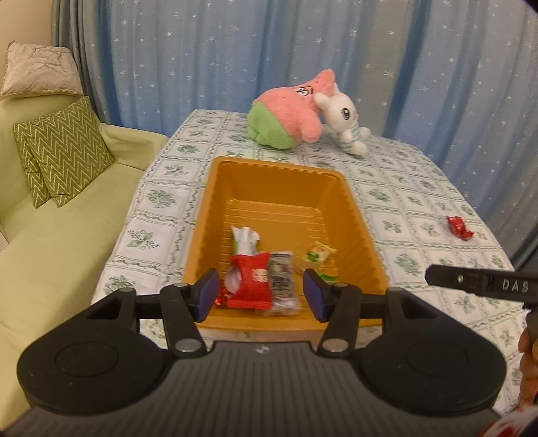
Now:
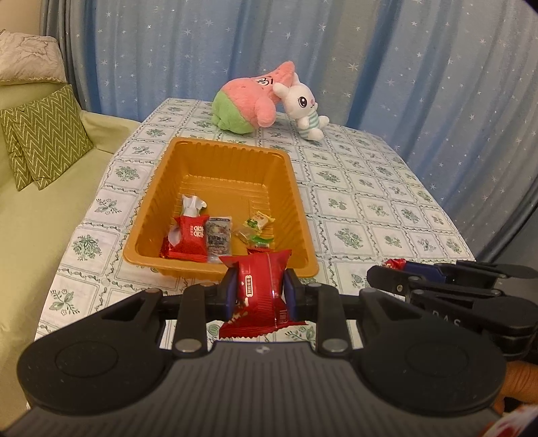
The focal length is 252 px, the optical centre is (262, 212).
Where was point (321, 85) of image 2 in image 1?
[356, 94]
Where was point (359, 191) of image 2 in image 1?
[410, 210]
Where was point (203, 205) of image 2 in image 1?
[256, 237]
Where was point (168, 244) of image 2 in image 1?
[224, 289]
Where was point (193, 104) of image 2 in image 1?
[224, 116]
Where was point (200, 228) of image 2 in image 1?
[264, 271]
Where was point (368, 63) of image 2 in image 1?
[402, 69]
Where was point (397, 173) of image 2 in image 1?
[439, 187]
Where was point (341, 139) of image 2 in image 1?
[381, 151]
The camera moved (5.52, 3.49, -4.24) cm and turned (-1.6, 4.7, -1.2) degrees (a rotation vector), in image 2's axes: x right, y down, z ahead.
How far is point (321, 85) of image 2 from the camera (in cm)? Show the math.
Same point in image 1: (356, 94)
Lens distortion: too large to triangulate
Estimated depth ≈ 80.0 cm
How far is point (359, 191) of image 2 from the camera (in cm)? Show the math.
Same point in image 1: (410, 210)
Lens distortion: too large to triangulate
Estimated depth ≈ 52.7 cm
